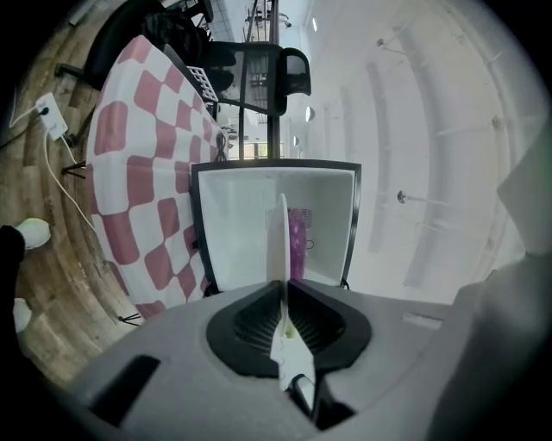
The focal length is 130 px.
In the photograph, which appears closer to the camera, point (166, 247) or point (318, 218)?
point (166, 247)

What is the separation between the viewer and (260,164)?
12.62 inches

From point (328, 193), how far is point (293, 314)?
453 mm

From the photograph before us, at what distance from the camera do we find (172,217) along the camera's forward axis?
271mm

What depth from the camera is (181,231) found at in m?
0.302

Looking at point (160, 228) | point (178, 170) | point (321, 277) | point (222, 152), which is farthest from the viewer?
point (222, 152)

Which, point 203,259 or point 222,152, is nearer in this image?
point 203,259

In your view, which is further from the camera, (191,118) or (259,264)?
(259,264)

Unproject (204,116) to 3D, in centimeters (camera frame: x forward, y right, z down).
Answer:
(37.7, -27.4, -38.1)

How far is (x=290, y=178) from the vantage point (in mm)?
533

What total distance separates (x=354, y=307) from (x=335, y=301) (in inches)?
0.46

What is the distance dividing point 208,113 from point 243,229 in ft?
1.700

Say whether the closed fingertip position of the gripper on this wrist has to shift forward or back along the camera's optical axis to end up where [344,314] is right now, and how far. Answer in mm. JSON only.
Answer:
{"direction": "back", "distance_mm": 56}

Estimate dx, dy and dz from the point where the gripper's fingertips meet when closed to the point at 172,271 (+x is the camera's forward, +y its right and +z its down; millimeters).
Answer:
(139, -262, 76)

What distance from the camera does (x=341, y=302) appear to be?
0.063 meters

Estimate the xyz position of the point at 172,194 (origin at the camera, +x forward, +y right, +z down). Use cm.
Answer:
(26.7, -26.1, -5.9)

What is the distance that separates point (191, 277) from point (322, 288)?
39.3 cm

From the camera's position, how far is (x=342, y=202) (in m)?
0.385

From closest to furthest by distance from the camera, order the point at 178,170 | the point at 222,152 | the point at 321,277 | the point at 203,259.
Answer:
the point at 178,170, the point at 203,259, the point at 321,277, the point at 222,152

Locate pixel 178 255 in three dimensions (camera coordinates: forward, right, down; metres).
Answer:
(0.279, -0.255, 0.096)

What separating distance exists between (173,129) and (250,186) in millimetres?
344

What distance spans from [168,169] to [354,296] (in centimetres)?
39.5

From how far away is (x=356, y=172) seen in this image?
13.17 inches

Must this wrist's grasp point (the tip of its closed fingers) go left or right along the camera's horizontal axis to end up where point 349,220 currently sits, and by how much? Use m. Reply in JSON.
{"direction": "right", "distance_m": 0.209}

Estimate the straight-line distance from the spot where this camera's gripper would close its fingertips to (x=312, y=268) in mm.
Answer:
453

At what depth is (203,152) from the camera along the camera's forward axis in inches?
15.86

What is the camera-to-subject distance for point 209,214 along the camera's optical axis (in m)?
0.355
